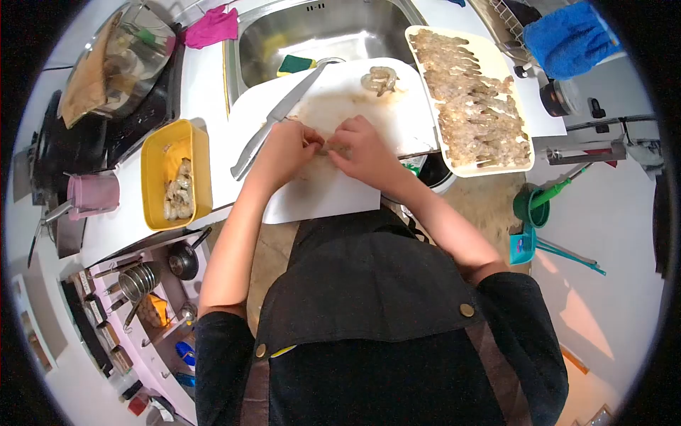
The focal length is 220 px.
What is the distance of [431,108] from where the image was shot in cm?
32.6

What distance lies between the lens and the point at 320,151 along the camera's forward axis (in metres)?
0.333

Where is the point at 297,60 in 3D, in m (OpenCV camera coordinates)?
(-0.114, -0.466, 0.474)

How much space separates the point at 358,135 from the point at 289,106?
0.490 ft

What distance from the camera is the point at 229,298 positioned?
0.883 ft

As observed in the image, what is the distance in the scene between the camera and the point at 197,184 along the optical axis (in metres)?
0.313

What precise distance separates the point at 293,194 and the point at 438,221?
0.761 ft

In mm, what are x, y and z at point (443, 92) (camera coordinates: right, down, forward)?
(200, -252, 322)

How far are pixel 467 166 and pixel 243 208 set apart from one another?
14.90 inches

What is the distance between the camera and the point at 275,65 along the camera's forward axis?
0.477m

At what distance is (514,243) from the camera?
49.95 inches

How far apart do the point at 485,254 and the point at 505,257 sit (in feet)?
4.817

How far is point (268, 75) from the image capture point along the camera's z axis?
1.576 feet

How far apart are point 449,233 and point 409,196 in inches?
3.17

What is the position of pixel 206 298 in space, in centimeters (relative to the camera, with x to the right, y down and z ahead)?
(-18.2, 10.0, 24.9)

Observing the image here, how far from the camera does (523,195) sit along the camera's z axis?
1231mm

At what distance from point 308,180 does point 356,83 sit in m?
0.199

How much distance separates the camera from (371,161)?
11.40 inches
